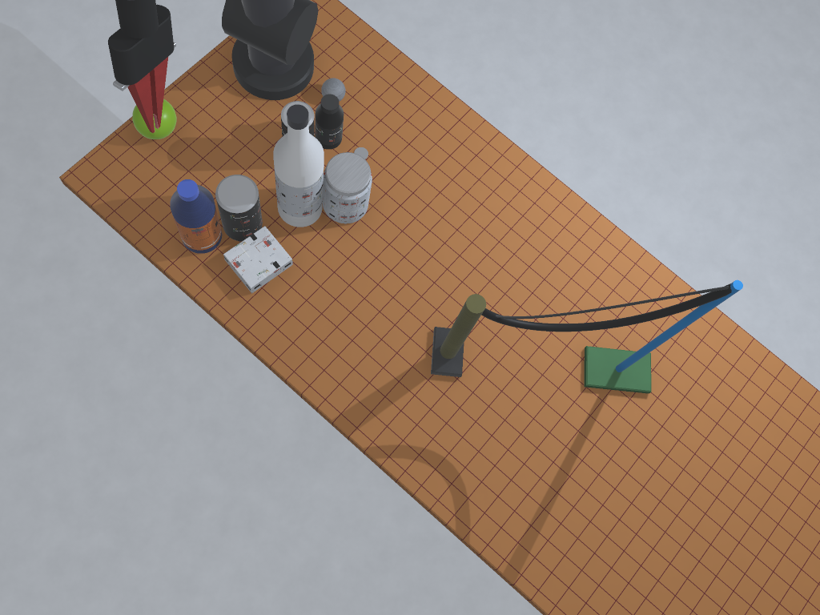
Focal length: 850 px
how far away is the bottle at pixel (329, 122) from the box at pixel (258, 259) 0.26 m
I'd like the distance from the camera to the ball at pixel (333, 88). 1.48 m
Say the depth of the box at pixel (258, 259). 1.38 m
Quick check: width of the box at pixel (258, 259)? 0.09 m
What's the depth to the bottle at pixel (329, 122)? 1.41 m
